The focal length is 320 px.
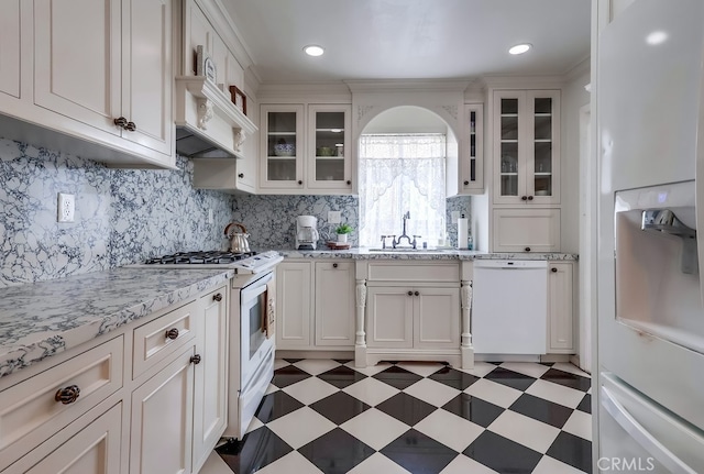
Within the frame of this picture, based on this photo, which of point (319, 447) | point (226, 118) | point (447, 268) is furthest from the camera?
point (447, 268)

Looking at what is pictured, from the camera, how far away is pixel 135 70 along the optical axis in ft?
4.04

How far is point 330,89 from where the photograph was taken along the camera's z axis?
2830 millimetres

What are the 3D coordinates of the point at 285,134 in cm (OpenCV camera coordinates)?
(-61, -93, 289)

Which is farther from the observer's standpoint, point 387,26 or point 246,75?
point 246,75

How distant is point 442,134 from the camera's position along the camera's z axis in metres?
3.22

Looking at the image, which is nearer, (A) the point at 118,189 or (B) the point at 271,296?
(A) the point at 118,189

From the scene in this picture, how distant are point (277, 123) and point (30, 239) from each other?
6.84ft

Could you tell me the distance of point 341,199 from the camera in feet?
10.3

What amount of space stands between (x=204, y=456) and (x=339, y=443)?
0.63m

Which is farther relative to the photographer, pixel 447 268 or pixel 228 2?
pixel 447 268

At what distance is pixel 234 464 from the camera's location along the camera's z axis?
57.8 inches

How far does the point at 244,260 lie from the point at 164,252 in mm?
579

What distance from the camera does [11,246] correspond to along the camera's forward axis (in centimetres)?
109

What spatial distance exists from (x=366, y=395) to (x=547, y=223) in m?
2.02

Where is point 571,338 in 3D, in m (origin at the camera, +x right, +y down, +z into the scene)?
(1.76, 0.81, 2.55)

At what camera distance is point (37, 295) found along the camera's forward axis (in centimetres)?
96

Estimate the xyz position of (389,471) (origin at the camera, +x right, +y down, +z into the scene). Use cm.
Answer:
(17, 105, 143)

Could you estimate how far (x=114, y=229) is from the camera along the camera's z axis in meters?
1.57

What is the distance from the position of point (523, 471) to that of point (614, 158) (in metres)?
1.40

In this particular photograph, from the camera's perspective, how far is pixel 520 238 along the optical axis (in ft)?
8.84

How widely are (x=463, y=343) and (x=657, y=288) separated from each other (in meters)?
1.91

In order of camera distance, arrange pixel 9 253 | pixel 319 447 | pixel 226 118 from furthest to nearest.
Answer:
pixel 226 118, pixel 319 447, pixel 9 253
